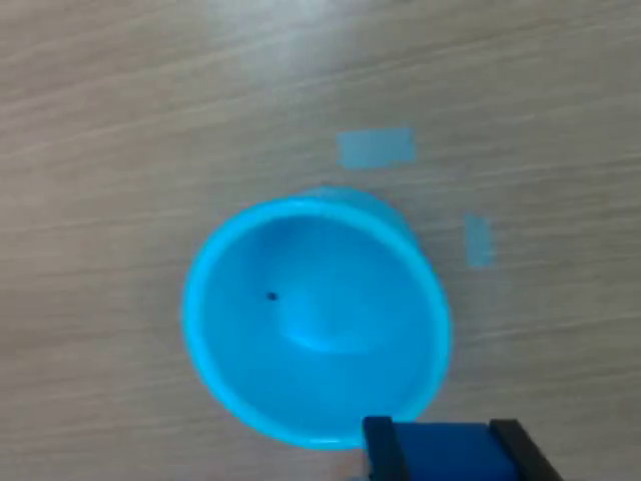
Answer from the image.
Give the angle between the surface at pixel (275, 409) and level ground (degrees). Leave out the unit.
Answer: 87
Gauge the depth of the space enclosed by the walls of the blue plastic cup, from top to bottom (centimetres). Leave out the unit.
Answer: 7.2
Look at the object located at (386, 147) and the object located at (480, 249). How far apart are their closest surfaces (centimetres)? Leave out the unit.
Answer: 3.4
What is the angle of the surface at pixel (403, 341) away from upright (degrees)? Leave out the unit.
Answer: 7
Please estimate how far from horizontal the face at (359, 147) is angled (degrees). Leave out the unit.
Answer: 0
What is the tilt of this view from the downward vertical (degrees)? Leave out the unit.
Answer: 18
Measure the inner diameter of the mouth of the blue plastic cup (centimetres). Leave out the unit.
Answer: 9.2
